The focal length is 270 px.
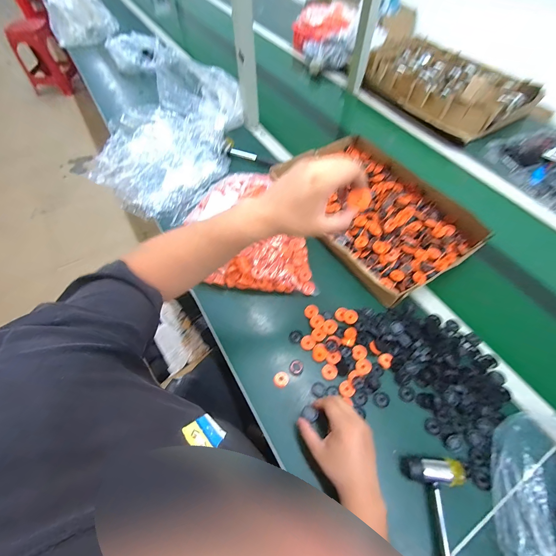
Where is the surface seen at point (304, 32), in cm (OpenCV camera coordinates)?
(11.0, -101.2, 112.3)

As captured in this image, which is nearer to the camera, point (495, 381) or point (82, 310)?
point (82, 310)

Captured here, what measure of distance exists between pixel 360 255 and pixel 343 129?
76.6 cm

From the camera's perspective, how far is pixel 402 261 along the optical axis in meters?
0.59

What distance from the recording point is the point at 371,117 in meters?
1.02

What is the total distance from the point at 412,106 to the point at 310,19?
61.5cm

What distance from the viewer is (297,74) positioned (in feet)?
4.23

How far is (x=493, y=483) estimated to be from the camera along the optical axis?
0.41 metres

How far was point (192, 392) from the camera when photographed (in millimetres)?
628

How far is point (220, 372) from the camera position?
672mm

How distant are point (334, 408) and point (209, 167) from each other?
63.0 centimetres

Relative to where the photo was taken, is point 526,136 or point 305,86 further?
point 305,86

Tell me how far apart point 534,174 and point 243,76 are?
860 mm

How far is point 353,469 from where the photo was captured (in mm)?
358

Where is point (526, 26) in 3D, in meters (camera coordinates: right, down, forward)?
(1.659, -1.682, 1.822)

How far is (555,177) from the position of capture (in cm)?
73.7

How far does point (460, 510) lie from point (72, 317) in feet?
1.97

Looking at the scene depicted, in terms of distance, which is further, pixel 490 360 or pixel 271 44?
pixel 271 44

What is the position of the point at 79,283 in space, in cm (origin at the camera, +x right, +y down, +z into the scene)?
(-24.1, 0.7, 33.1)

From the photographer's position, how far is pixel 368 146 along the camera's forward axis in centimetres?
79.5

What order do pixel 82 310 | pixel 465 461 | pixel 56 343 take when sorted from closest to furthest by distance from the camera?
pixel 56 343 → pixel 82 310 → pixel 465 461

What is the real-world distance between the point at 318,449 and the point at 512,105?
45.92 inches

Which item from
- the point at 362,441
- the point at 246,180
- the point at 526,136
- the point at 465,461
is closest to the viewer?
the point at 362,441
